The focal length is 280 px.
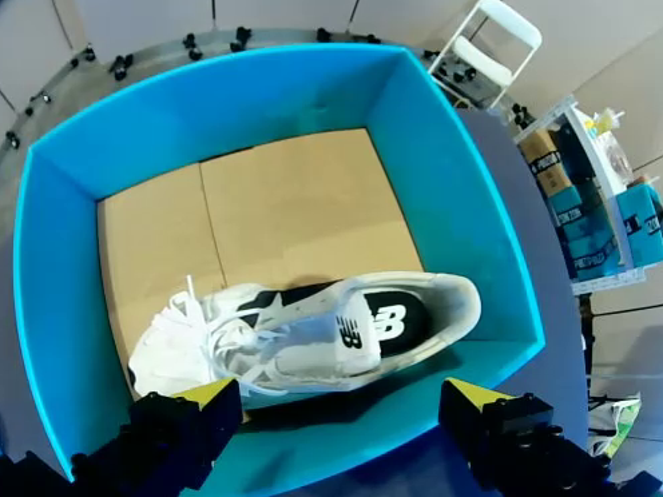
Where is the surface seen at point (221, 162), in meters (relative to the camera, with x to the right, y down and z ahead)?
(-0.126, -0.101, 0.297)

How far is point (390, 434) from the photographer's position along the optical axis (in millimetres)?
131

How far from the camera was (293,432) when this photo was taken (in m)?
0.178

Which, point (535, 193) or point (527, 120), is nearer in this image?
point (535, 193)

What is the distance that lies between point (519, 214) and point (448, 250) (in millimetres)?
231

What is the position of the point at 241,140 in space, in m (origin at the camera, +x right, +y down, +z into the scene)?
(-0.101, -0.122, 0.290)

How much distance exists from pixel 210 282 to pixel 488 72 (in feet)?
5.399

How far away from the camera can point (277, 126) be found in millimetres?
291

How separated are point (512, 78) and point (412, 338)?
1777 mm

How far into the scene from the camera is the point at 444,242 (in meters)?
0.266

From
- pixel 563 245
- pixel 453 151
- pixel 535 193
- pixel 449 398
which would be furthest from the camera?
pixel 563 245

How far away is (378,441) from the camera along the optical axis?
0.128 m

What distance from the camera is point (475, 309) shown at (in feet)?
0.567

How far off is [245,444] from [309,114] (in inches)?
12.82

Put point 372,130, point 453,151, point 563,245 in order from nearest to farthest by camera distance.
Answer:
point 453,151 < point 372,130 < point 563,245

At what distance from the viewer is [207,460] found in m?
0.067

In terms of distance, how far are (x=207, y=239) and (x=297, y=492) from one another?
0.948ft

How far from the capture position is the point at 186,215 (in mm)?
274

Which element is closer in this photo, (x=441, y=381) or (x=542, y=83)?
(x=441, y=381)

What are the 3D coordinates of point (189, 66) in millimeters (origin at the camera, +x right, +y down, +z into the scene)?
(-114, -150, 171)

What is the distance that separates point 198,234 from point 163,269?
0.171 ft

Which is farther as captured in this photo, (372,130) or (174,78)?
(372,130)

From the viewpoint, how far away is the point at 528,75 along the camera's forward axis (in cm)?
146.2
